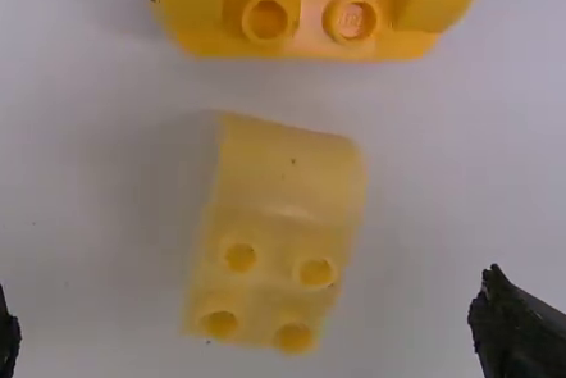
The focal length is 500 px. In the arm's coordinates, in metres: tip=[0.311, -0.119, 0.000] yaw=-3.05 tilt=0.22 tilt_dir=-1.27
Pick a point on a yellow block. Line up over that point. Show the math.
Yellow block: at (277, 231)
Where the gripper would land: (235, 284)
Offset right in the picture ≈ 0.008 m
Offset up in the picture ≈ 0.012 m
Picture right, in the arm's axes = (cos(yaw), sin(yaw)) = (cos(-3.05), sin(-3.05)) = (-0.996, -0.091)
Picture up, in the arm's axes = (-sin(yaw), cos(yaw)) = (0.091, -0.996)
Move = offset right * picture right + offset up * picture up = 0.008 * (-0.996, -0.091) + 0.012 * (0.091, -0.996) = (-0.007, -0.013) m
New position = tip + move = (0.311, -0.119) + (-0.007, -0.013) = (0.304, -0.132) m
Distance to move = sqrt((-0.007)^2 + (-0.013)^2) = 0.015 m
Already lined up (within 0.02 m)? 0.015 < 0.02, so yes
